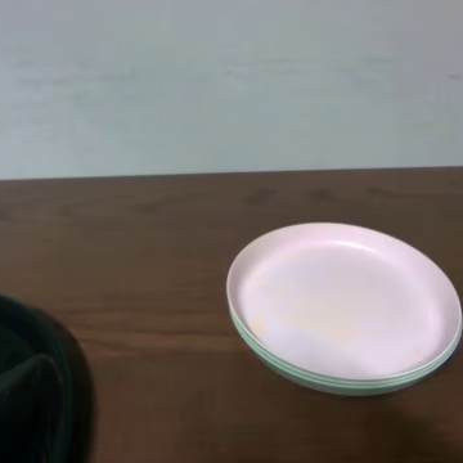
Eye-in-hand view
[request] How far are the tips of the gripper jaws from the white plate at [342, 297]?
[reply] 27.6 cm.
